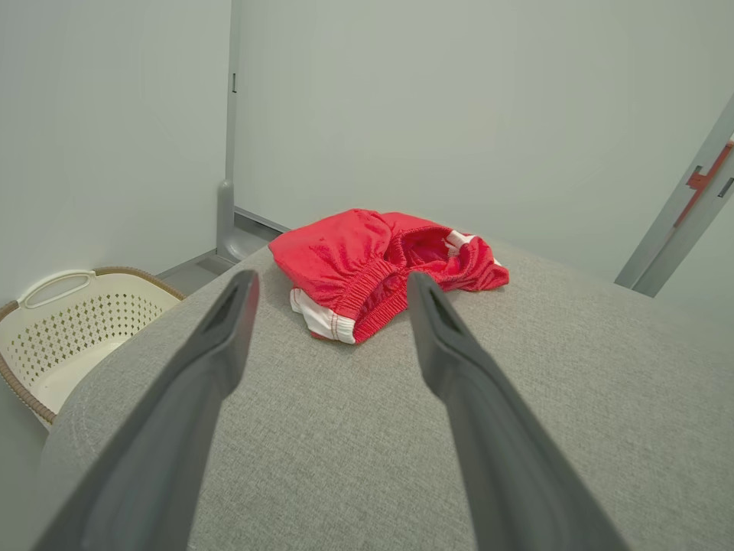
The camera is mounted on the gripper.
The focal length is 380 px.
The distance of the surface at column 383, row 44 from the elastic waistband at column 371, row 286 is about 660 millimetres.
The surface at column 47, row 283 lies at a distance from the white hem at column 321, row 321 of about 516 millimetres.
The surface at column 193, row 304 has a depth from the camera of 308 millimetres.
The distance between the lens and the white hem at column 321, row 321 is 278 millimetres.
